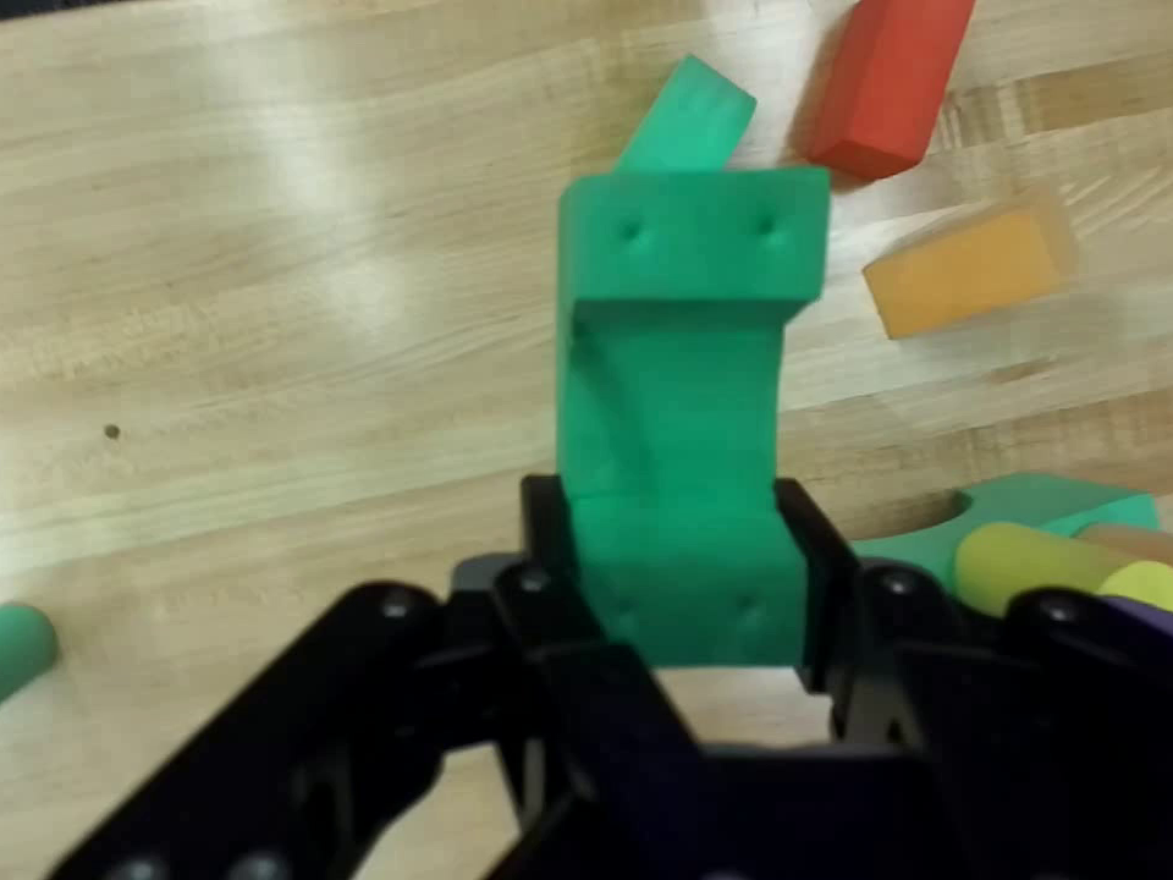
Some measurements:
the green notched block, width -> 1.5 in
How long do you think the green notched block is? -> 3.0 in
